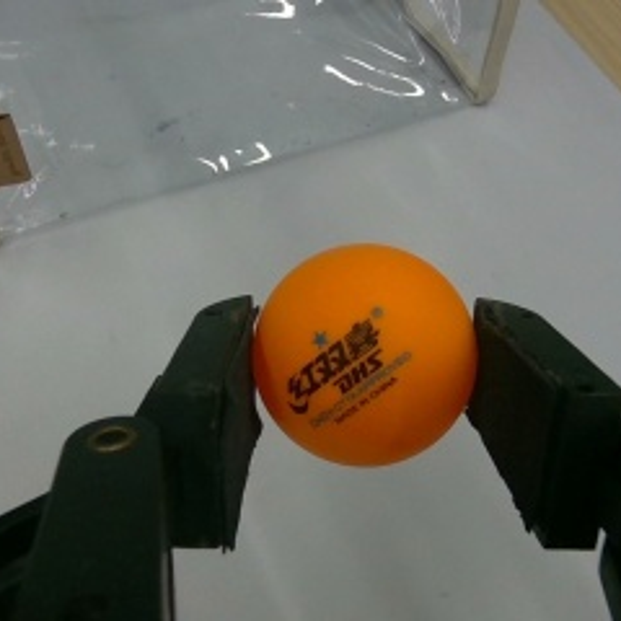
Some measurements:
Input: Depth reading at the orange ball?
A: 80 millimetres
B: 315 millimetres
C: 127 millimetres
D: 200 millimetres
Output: A
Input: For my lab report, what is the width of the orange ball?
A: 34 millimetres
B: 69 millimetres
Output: A
